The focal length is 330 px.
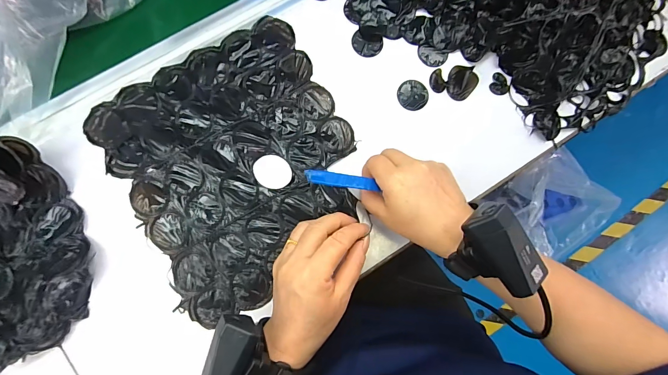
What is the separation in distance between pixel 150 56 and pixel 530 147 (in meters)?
0.446

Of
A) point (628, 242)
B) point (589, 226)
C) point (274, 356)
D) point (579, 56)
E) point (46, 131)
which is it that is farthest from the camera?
point (628, 242)

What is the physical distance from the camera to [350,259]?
303 millimetres

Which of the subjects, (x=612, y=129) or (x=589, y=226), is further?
(x=612, y=129)

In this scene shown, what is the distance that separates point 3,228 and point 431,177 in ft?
1.370

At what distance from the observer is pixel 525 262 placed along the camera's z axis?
0.242 meters

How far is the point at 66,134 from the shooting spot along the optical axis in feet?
1.141

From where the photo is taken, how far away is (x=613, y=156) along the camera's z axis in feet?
3.832

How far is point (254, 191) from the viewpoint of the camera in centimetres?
35.9

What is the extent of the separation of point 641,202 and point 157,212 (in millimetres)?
1442

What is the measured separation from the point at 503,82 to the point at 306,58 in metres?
0.232

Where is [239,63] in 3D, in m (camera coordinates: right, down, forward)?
(-0.107, -0.140, 0.374)

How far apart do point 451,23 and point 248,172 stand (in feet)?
0.944

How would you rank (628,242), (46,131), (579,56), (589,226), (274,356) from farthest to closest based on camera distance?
1. (628,242)
2. (589,226)
3. (579,56)
4. (46,131)
5. (274,356)

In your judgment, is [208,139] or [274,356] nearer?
[274,356]

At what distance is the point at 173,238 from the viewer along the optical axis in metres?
0.349

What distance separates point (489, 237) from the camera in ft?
0.795

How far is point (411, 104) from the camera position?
38.3cm

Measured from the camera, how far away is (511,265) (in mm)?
242

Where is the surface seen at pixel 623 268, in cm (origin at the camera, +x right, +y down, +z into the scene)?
(99.7, 27.8, 114.1)

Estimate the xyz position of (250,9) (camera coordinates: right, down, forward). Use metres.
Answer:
(-0.096, -0.204, 0.380)

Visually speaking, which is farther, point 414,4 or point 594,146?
point 594,146

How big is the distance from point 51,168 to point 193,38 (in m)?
0.200
